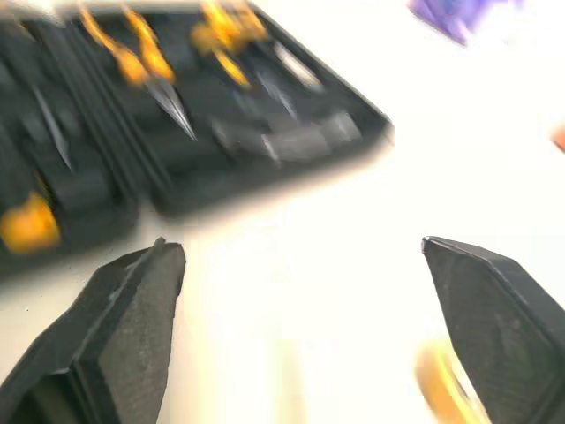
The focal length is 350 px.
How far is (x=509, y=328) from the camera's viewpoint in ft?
0.208

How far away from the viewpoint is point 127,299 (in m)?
0.063

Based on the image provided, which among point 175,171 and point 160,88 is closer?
point 175,171

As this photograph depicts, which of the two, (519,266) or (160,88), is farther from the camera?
(160,88)

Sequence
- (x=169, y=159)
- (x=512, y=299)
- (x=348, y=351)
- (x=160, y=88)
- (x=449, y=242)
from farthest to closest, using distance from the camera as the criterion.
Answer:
(x=160, y=88)
(x=169, y=159)
(x=348, y=351)
(x=449, y=242)
(x=512, y=299)

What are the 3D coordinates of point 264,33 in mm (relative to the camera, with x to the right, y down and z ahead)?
(-19, -178, 339)

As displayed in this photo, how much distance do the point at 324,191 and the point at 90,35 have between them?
22.7 cm

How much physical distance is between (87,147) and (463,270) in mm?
216

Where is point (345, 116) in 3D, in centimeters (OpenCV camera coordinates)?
(4.9, -7.7, 27.4)

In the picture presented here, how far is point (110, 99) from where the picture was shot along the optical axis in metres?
0.234

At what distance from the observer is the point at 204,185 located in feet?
0.662

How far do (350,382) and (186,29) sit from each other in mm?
317

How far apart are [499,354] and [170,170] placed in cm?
18.4

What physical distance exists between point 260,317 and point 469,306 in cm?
12.0

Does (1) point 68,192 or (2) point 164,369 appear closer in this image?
(2) point 164,369

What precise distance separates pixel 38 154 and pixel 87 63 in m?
0.096

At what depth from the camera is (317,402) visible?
6.20 inches

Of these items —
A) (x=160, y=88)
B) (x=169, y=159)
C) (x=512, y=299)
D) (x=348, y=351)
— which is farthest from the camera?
(x=160, y=88)

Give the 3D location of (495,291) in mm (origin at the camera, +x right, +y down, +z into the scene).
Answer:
(41, 15, 67)

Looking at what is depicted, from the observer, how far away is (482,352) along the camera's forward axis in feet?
0.237

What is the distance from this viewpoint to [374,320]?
19.1 centimetres

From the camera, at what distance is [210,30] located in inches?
12.69

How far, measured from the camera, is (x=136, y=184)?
0.637 feet
